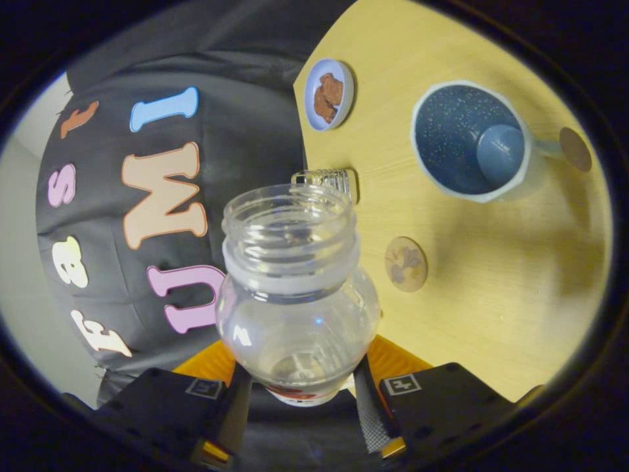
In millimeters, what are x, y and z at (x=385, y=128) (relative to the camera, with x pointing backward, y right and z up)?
(-264, 104, 179)

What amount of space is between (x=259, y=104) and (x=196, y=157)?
0.962ft

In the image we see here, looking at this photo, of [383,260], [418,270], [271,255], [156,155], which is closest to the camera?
[271,255]

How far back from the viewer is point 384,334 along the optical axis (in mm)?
345

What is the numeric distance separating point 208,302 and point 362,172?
63.6 cm

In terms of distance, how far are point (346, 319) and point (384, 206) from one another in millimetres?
272

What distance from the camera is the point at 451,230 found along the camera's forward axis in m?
0.206

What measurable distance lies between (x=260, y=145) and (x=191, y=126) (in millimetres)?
259

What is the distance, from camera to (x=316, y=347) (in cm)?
7.2

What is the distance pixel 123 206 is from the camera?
49.8 cm

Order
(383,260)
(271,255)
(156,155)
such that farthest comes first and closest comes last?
1. (156,155)
2. (383,260)
3. (271,255)

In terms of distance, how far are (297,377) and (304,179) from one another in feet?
1.104

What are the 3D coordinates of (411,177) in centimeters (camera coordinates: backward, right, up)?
(-24.9, 12.5, 8.7)

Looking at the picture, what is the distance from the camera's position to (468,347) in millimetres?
174

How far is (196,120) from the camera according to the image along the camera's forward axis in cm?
53.5

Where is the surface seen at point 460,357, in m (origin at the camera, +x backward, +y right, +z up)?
(-0.182, 0.191, -0.175)

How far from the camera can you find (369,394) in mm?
62

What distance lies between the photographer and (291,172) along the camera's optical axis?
65.3 centimetres

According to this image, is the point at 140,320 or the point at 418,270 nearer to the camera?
the point at 418,270

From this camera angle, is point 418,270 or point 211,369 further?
point 418,270

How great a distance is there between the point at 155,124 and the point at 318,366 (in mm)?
858

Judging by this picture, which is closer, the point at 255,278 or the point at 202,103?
the point at 255,278

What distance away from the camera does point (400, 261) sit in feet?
0.963
